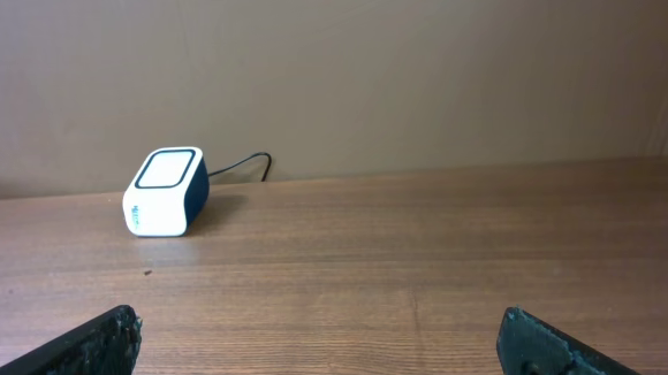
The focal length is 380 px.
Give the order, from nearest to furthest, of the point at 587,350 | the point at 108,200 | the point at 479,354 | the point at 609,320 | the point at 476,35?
the point at 587,350 → the point at 479,354 → the point at 609,320 → the point at 476,35 → the point at 108,200

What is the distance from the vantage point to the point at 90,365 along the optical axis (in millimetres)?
74

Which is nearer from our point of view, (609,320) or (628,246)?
(609,320)

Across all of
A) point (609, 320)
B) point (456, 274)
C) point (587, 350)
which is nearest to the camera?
point (587, 350)

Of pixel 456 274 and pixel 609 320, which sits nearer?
pixel 609 320

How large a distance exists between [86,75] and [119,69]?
2.20 inches

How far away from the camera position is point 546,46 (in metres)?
0.56

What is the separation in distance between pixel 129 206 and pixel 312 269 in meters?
0.26

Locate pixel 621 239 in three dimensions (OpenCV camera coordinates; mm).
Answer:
(325, 59, 433)

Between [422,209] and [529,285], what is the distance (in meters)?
0.18

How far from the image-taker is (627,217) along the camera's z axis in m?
0.47

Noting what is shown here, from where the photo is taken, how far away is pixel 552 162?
0.63 m

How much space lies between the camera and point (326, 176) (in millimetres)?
649

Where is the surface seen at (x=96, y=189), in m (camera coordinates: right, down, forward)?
(-0.437, 0.003, 0.665)

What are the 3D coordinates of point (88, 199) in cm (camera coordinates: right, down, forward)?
(-42.7, 2.1, 62.8)

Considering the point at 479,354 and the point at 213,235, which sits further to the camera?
the point at 213,235

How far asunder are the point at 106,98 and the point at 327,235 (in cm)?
43.3

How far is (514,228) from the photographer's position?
46.7cm

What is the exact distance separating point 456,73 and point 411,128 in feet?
0.35

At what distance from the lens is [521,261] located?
408 millimetres

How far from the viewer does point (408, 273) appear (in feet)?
1.32

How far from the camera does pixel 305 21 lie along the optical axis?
0.54 m

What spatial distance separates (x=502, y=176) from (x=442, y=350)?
37.3 cm
